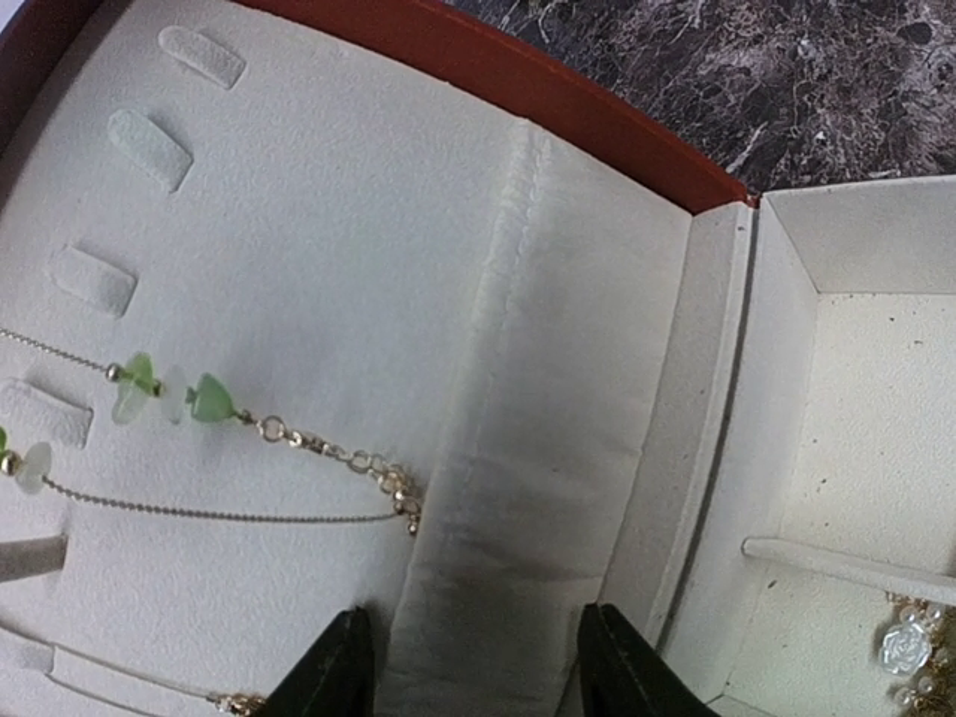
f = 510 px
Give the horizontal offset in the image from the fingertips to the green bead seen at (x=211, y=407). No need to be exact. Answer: Just about 4 cm left.
